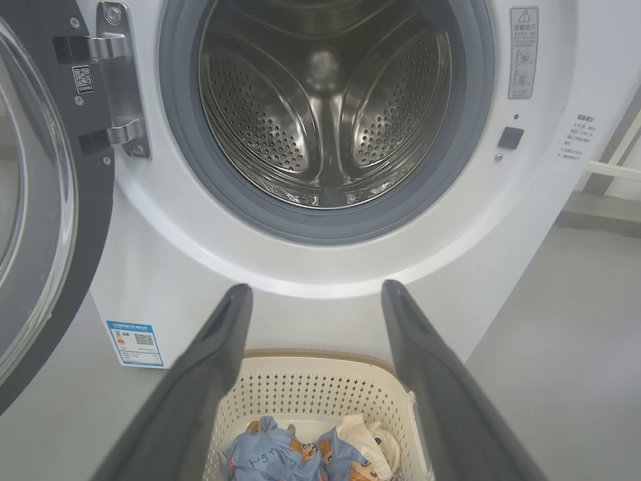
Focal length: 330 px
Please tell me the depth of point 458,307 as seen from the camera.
47.2 centimetres
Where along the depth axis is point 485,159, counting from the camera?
35.7 centimetres
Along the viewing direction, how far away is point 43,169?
24.6 centimetres
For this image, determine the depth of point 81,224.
28.3 centimetres
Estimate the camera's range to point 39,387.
51.6 centimetres
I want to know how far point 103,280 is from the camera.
43.1 centimetres
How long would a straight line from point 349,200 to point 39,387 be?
56.7 centimetres
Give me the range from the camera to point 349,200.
41.6 centimetres
